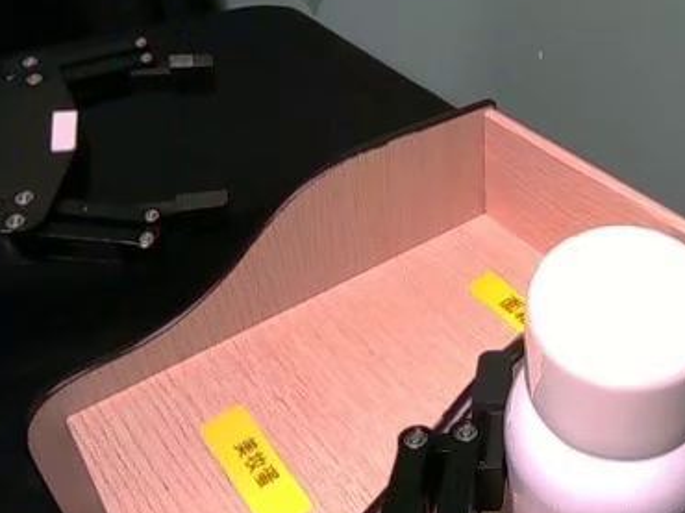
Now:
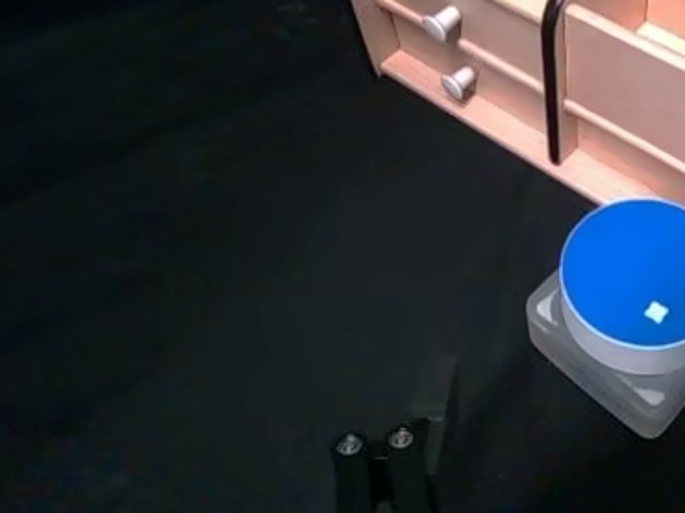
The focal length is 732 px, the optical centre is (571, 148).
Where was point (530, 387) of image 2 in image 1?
out of view
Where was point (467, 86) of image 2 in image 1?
out of view
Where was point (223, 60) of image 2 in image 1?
out of view
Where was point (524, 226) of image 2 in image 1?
out of view
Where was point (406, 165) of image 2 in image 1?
out of view
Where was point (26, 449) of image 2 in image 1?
out of view
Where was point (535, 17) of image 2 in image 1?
out of view
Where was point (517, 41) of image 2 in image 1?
out of view
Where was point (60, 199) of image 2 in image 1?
out of view
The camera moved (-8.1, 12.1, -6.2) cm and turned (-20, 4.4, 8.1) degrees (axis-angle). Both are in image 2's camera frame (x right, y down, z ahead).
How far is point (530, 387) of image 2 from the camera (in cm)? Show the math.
In image 1: out of view, so can't triangulate
Estimated depth ≈ 26.1 cm
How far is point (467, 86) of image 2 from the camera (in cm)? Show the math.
In image 1: out of view, so can't triangulate
Estimated depth ≈ 32.4 cm
